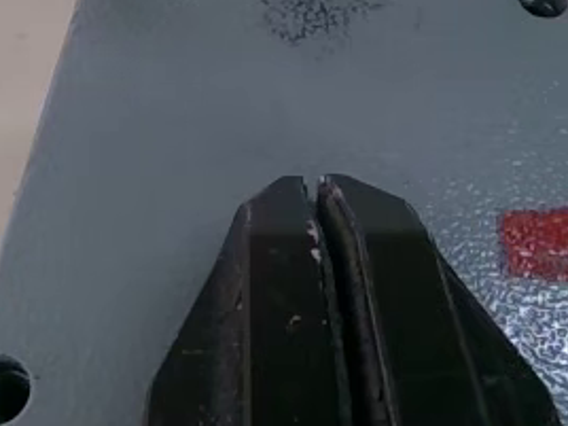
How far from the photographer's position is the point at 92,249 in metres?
0.099

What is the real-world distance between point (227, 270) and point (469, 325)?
0.074 feet

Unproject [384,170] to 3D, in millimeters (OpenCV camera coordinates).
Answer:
(13, -5, 106)

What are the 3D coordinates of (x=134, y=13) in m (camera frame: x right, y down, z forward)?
(-0.021, -0.028, 0.113)

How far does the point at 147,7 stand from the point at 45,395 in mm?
53

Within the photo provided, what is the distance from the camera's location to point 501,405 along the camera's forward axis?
0.065 m

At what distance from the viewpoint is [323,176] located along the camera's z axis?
0.097 meters

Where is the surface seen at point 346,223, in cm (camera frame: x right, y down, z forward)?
(0.6, 0.1, 8.4)

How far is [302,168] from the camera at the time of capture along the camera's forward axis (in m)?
0.105

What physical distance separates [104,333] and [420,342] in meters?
0.042

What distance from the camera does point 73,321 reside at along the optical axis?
96 millimetres

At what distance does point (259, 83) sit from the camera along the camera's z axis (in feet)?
0.360

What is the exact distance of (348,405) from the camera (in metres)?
0.064

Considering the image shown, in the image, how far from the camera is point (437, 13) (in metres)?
0.117

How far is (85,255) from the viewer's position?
9.9cm
